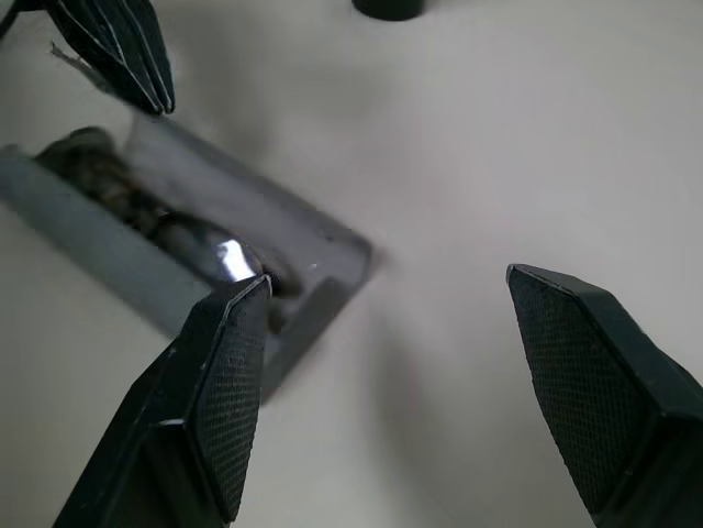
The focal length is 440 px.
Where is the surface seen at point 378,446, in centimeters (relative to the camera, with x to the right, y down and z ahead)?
(1.1, 6.4, 15.1)

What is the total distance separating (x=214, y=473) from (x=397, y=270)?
147 mm

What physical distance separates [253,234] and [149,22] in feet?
0.312

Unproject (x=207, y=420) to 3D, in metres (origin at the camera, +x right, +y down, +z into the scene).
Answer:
(-0.020, 0.022, 0.061)

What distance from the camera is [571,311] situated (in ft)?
0.240

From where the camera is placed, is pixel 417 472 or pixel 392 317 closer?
pixel 417 472

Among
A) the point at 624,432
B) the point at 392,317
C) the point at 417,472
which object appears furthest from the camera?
the point at 392,317

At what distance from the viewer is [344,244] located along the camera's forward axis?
207mm

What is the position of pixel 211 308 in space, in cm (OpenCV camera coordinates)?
(-2.3, 0.8, 7.5)

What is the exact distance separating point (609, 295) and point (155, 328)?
167 millimetres

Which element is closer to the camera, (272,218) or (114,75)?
(114,75)

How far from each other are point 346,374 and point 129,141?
0.184m

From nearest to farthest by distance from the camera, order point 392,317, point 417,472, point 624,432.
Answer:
point 624,432, point 417,472, point 392,317

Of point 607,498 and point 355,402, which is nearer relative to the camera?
point 607,498

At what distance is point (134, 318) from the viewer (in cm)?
18.4

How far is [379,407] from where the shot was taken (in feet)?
0.532

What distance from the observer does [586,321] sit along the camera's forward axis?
0.227ft

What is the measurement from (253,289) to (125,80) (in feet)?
0.339

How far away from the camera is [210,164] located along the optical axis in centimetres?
23.6

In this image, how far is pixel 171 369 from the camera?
64mm

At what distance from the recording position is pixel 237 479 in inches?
2.85

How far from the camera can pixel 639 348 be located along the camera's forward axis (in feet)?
0.207

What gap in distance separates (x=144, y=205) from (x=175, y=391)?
0.178 meters
